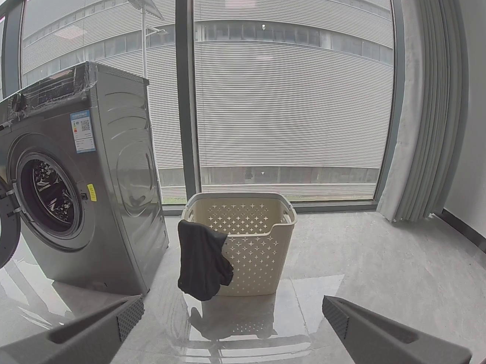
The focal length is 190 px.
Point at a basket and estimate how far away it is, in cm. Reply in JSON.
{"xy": [258, 222], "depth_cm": 84.1}
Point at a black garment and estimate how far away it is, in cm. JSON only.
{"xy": [206, 269], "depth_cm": 58.6}
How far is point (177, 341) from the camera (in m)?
0.553
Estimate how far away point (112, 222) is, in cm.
53.9
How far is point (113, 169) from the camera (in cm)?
51.5
